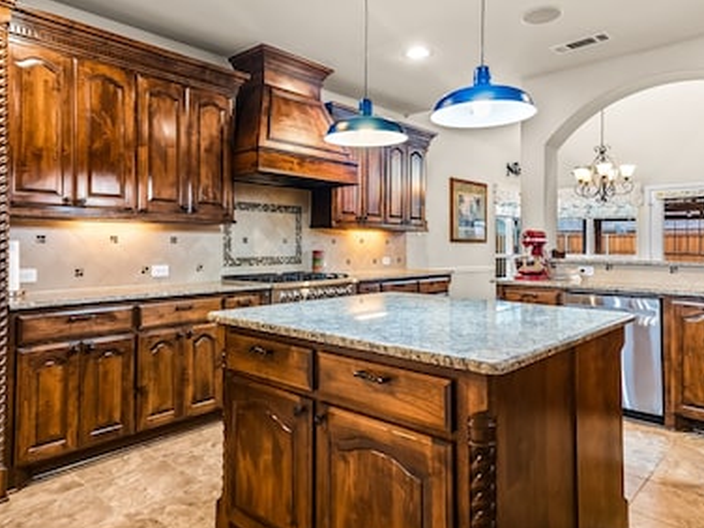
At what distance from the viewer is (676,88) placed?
7.80 meters

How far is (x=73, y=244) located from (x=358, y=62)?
2626mm

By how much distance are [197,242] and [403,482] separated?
2891mm

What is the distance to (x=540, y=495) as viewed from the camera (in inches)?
63.2

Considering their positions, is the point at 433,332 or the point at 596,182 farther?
the point at 596,182

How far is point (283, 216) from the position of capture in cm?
468

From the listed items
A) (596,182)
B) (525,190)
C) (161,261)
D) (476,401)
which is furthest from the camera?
(596,182)

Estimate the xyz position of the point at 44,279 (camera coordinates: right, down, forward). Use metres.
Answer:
(-1.89, 0.09, 3.18)

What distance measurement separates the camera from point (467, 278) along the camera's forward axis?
702 cm

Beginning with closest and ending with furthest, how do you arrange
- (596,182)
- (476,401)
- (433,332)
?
(476,401), (433,332), (596,182)

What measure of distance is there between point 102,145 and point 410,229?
130 inches

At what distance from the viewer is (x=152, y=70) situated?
130 inches

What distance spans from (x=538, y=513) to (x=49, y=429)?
238 centimetres

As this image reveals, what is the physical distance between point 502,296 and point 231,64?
290cm

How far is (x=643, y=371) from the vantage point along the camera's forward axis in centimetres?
366

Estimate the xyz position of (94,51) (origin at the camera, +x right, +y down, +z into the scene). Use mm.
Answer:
(-1539, -1273, 3021)

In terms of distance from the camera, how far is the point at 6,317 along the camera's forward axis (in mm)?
2493

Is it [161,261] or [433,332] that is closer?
[433,332]

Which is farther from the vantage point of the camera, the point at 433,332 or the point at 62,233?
the point at 62,233

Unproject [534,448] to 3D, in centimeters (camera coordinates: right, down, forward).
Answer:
(53, 53, 157)

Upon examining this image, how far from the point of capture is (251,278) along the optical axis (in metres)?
4.09

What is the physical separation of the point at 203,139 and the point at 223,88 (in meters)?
0.43

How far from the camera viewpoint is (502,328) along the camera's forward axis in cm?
180
